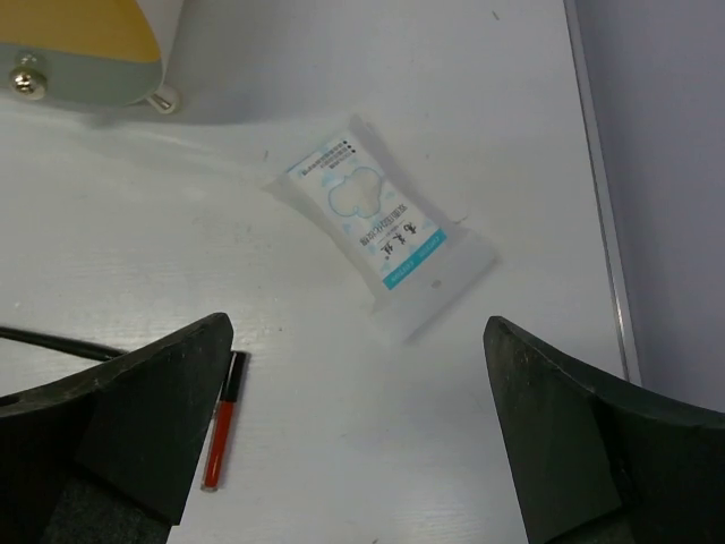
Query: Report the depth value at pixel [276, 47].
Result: approx. 40.5 cm
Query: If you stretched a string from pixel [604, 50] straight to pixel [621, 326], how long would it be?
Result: approx. 25.7 cm
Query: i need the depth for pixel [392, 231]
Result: approx. 33.3 cm
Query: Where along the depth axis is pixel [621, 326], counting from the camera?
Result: approx. 37.2 cm
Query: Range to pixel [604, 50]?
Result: approx. 41.2 cm
